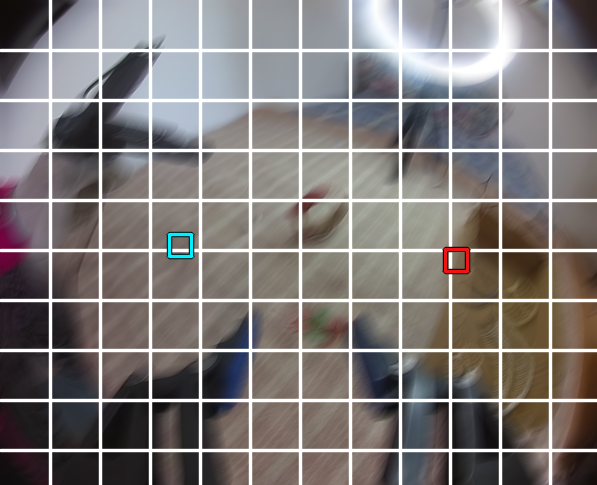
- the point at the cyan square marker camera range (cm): 27.3
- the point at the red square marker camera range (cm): 23.7
